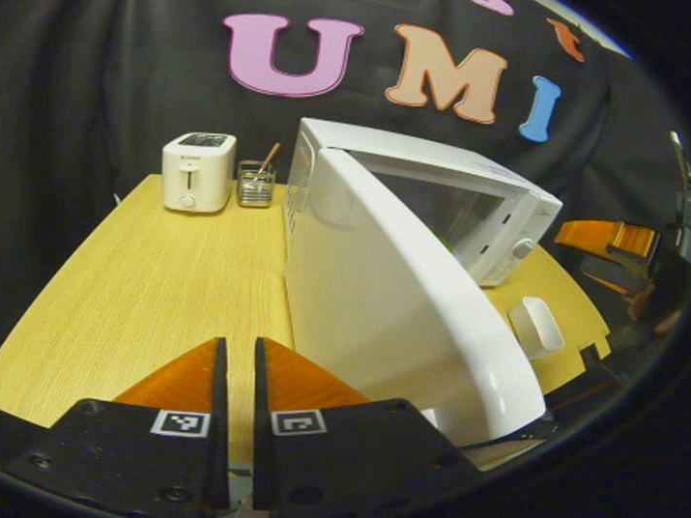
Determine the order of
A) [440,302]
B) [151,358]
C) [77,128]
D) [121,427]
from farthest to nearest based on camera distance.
[77,128], [151,358], [440,302], [121,427]

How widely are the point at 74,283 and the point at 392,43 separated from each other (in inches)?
32.27

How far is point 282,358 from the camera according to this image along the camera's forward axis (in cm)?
12.4

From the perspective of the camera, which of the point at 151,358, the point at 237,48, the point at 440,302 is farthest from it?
the point at 237,48

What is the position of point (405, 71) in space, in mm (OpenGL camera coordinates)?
(182, 475, -597)

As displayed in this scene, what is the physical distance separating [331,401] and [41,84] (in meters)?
0.655

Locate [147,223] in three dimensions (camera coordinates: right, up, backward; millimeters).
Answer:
(-346, 67, -459)

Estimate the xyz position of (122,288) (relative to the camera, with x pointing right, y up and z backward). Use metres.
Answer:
(-0.284, -0.052, -0.323)

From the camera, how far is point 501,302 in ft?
1.721

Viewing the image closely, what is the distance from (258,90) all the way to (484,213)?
0.562m

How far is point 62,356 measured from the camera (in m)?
0.209

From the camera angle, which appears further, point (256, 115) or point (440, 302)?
point (256, 115)

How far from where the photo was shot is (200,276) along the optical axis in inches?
15.66

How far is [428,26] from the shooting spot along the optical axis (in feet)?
1.715

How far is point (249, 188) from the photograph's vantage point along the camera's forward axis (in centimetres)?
60.3

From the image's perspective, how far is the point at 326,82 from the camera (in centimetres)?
60.1

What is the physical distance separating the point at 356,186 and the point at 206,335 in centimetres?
24.8

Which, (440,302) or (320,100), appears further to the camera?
(320,100)

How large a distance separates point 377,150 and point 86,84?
617 millimetres

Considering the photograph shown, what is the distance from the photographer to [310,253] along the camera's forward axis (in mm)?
335

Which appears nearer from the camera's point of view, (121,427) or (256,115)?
(121,427)

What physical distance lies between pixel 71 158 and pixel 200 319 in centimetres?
50.3

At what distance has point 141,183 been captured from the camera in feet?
1.891
